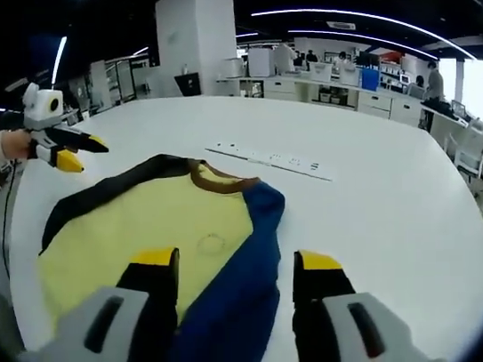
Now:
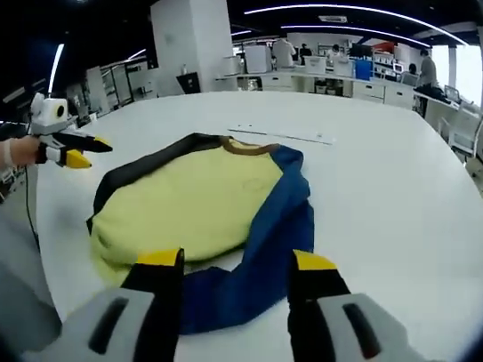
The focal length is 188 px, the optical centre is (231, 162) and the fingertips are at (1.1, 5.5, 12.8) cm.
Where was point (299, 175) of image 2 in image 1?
[273, 237]
